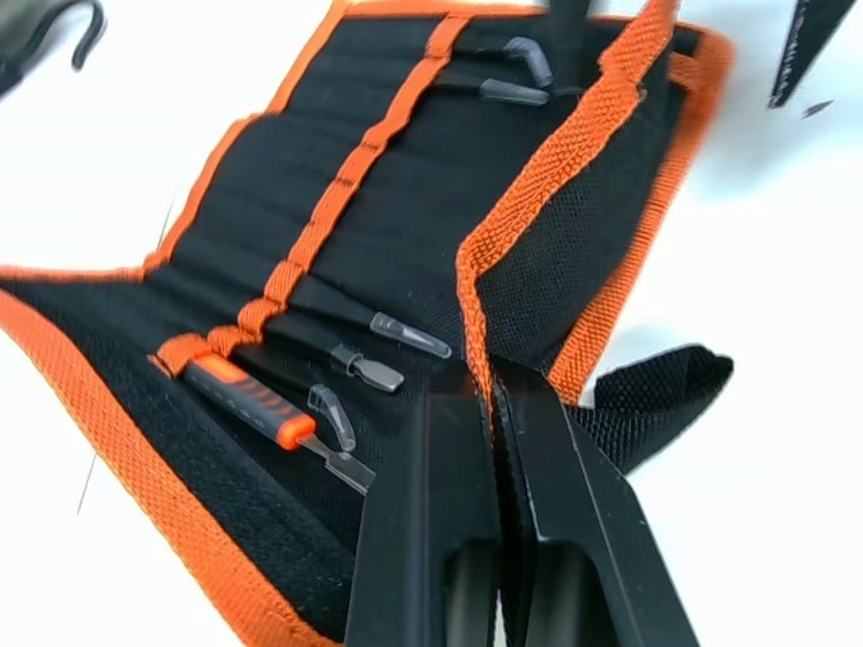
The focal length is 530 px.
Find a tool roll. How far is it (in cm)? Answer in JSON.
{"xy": [355, 148], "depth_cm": 19.2}
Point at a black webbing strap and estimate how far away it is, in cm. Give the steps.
Location: (651, 398)
Edges: (631, 365), (685, 426)
Size in pixels = √((685 − 631)² + (426 − 365)²) = 81 px
Real size ≈ 1.7 cm
Depth = focal length × real size ÷ size in pixels = 530 × 1.7 ÷ 81 = 11.1 cm
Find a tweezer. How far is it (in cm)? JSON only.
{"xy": [313, 295], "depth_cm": 16.4}
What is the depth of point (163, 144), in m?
0.25
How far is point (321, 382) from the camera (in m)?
0.15
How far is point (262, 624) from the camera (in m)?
0.09
